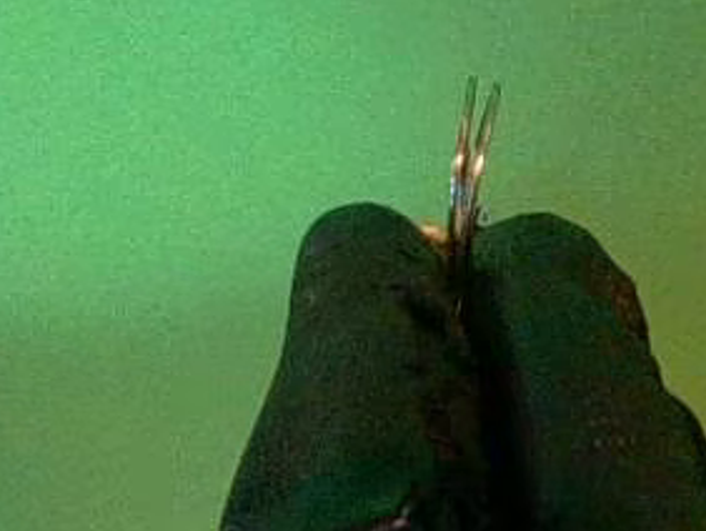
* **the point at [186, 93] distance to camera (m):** 0.172
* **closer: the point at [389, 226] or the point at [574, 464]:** point at [574, 464]
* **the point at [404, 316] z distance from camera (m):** 0.073
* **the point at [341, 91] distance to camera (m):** 0.156
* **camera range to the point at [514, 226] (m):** 0.093
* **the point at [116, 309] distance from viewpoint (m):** 0.216
